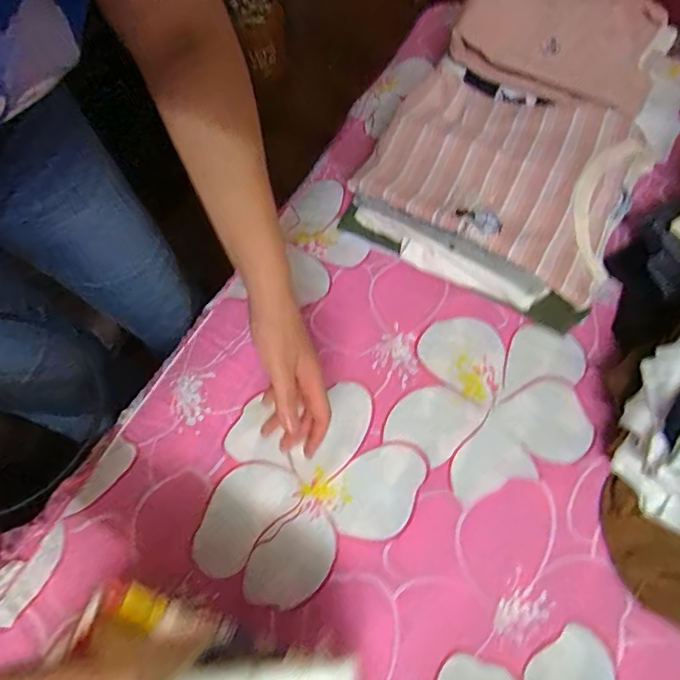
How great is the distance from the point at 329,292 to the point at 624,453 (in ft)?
1.217

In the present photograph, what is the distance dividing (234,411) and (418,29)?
70.1 centimetres

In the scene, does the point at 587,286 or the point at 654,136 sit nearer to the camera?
the point at 587,286

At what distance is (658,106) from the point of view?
631mm

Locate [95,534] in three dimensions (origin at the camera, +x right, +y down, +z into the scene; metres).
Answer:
(-0.249, 0.197, 0.505)

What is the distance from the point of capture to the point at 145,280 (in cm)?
62.5

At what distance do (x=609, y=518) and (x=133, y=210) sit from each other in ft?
2.073

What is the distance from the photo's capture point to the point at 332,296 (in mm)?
597

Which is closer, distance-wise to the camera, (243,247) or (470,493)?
(243,247)

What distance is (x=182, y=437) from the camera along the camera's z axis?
54.1 centimetres

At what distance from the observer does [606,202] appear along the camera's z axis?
1.690 feet

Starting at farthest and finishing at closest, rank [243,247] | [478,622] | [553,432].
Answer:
[553,432] > [478,622] > [243,247]

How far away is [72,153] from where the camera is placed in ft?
1.630

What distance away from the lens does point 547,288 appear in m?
0.524

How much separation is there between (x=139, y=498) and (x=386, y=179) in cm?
46.4

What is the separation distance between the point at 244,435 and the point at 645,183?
24.44 inches

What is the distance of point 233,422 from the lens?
54.3 centimetres

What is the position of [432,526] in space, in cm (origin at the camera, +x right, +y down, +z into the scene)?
(9.7, 19.2, 49.3)

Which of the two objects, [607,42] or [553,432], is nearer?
[553,432]

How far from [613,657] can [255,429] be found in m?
0.411

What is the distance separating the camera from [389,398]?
543 millimetres

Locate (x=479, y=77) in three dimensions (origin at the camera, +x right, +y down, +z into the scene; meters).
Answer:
(0.205, -0.383, 0.657)

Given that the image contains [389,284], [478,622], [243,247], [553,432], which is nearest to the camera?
[243,247]
